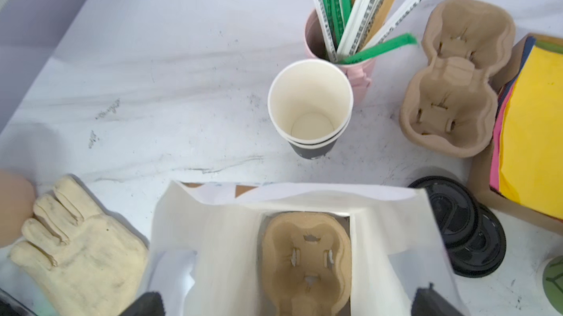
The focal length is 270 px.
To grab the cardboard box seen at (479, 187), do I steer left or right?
Right.

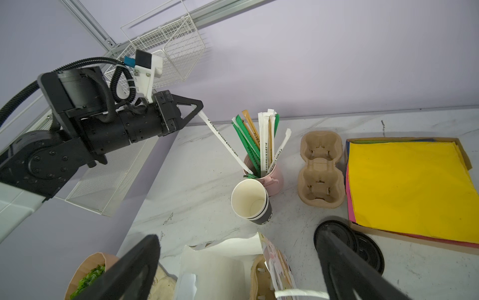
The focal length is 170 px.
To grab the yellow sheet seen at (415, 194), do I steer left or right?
Right.

